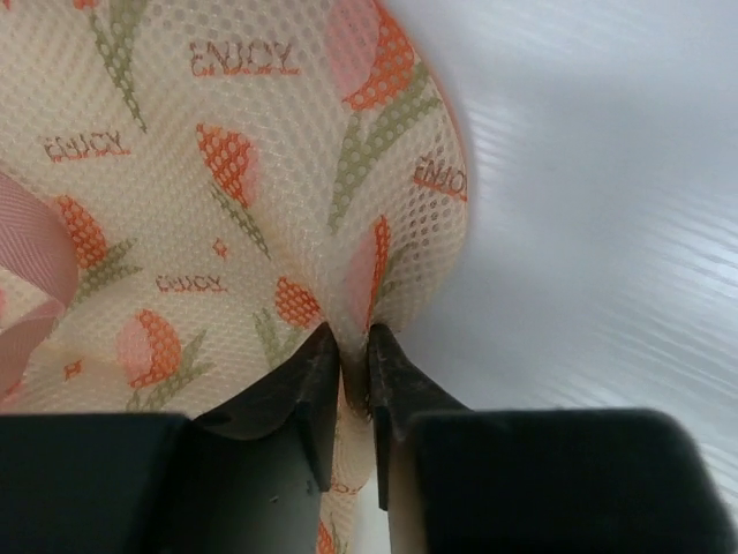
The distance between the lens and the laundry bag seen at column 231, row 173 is 131 mm.
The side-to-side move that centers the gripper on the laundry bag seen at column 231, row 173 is 35 mm to the left.
